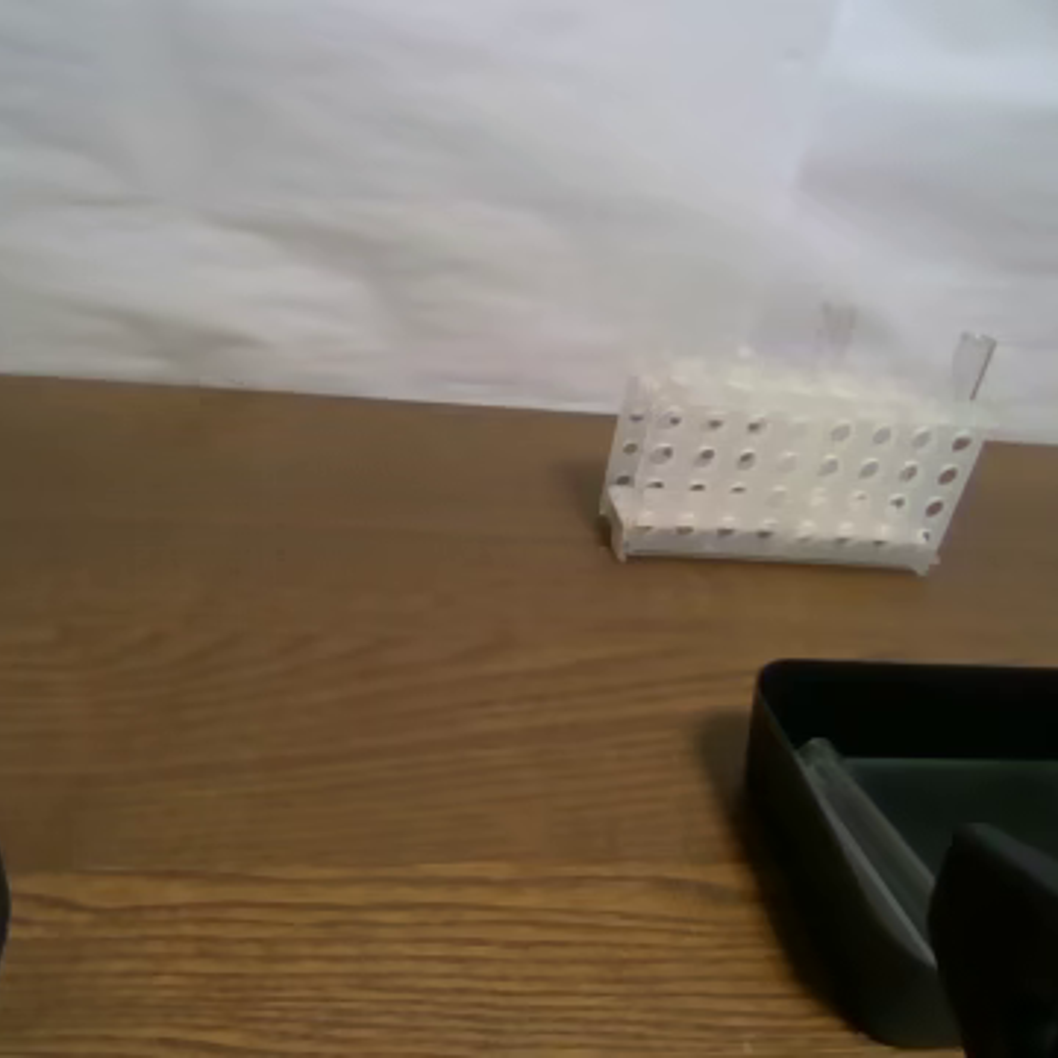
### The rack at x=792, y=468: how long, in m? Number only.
0.189

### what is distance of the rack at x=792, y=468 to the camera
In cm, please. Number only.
48.5

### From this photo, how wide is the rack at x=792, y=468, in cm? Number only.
9.8

